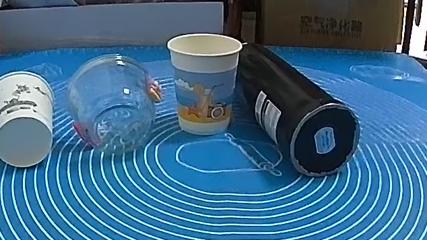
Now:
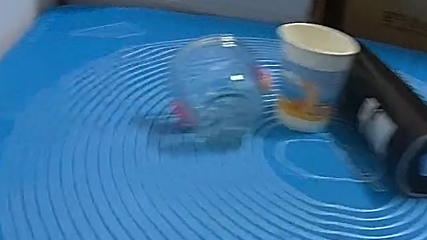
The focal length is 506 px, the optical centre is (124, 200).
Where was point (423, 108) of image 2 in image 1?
[312, 90]
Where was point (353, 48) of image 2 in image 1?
[240, 47]
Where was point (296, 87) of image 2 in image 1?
[189, 93]
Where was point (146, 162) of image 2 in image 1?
[51, 178]
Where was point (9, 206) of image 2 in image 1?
out of view
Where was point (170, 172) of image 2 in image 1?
[71, 185]
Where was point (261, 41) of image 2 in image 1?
hidden
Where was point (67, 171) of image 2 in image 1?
out of view
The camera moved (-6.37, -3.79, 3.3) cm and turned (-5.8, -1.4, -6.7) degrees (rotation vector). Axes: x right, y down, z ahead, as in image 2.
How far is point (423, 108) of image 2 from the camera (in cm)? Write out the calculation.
Same point in image 1: (312, 90)
Lens distortion: too large to triangulate
Depth by eye ≈ 35.1 cm
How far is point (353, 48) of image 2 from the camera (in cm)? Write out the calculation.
Same point in image 1: (240, 47)
Lens distortion: too large to triangulate
Depth by eye ≈ 39.1 cm
